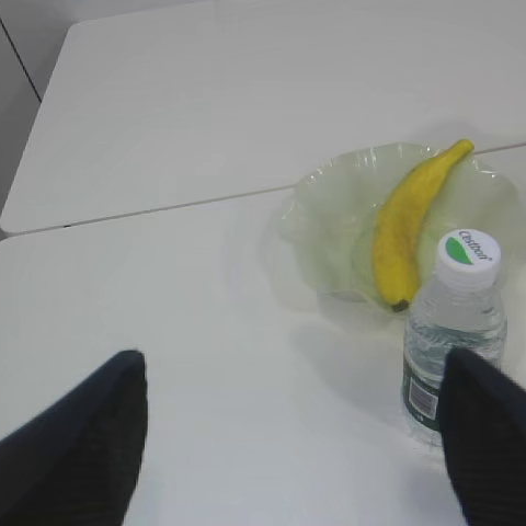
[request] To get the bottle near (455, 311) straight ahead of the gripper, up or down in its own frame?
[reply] Down
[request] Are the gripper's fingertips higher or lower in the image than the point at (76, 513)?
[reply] Higher
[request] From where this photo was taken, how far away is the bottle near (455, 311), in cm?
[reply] 29.8cm
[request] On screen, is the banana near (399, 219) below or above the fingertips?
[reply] Above
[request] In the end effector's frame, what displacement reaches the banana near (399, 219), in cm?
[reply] Right: 10.2cm, down: 8.2cm and forward: 36.9cm
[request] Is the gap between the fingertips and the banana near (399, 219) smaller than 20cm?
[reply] No
